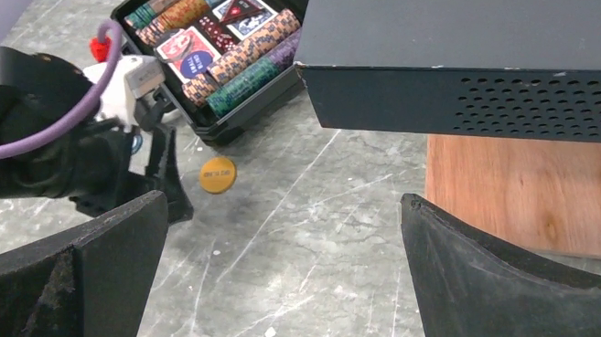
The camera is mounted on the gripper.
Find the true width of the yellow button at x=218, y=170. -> 1.8 inches
